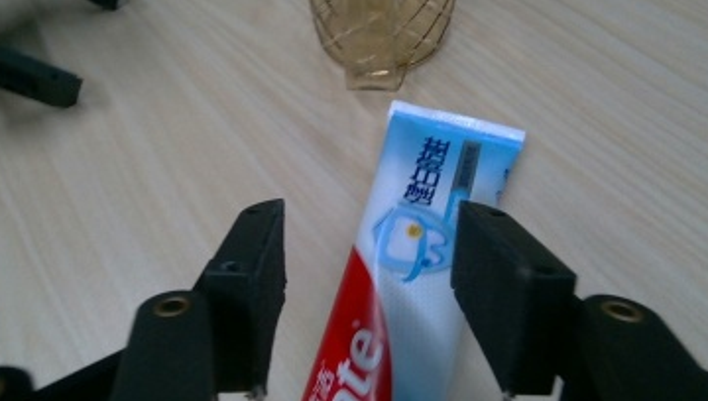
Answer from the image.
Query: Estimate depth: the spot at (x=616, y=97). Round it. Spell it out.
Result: Twenty centimetres.
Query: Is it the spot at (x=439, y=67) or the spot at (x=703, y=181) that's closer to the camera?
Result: The spot at (x=703, y=181).
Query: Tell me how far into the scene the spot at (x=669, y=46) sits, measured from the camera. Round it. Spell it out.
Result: Twenty-two centimetres.
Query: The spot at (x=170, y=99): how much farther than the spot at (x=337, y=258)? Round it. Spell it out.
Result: Five centimetres.
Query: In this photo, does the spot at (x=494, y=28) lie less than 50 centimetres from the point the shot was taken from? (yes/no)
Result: Yes.
